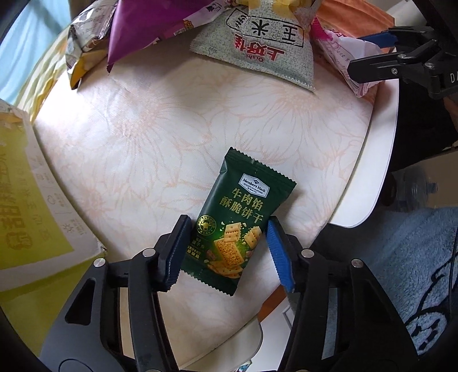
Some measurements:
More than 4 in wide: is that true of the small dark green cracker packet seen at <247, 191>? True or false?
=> False
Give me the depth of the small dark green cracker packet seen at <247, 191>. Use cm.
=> Depth: 10.7 cm.
